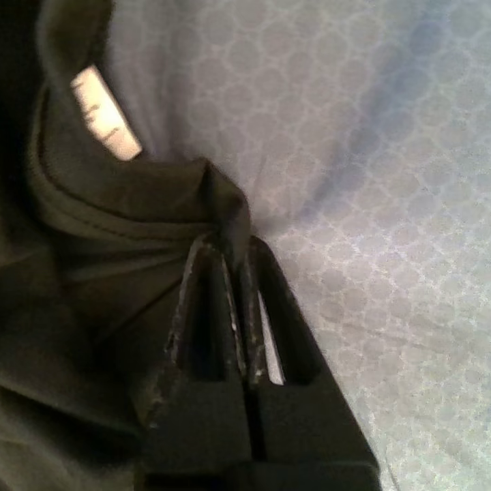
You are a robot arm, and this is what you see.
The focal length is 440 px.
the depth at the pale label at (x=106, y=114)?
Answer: Around 10.5 cm.
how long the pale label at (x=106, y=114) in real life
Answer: That's around 2.3 cm.
